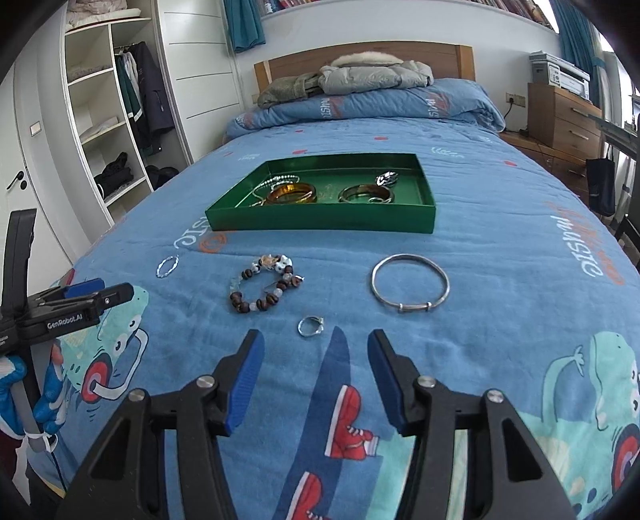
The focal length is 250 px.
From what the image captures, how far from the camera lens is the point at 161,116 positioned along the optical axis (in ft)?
3.388

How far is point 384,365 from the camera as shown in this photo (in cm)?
9.0

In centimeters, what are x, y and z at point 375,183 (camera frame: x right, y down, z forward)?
(9.0, -13.1, 35.4)

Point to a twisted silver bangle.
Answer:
(167, 266)

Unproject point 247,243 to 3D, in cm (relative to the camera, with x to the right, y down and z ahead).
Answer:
(-8.6, -3.2, 29.3)

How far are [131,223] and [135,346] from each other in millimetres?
481

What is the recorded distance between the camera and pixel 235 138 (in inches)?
49.24

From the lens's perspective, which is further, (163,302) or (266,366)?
(163,302)

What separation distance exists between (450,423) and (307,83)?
1.447 meters

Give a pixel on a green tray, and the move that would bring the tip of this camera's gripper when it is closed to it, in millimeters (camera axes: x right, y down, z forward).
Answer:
[320,221], offset (3, -92, 152)

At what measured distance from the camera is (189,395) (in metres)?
0.066

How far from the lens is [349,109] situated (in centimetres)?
103.3

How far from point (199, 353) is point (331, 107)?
49.57 inches

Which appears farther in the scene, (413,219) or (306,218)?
(306,218)

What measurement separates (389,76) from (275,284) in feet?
4.053

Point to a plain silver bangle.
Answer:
(410, 286)

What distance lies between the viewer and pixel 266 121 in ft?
3.881

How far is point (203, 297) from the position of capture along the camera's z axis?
0.775 feet

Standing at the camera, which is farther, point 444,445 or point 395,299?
point 395,299

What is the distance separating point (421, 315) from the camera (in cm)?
17.7

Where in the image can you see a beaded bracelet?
[264, 290]

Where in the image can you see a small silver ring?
(310, 326)
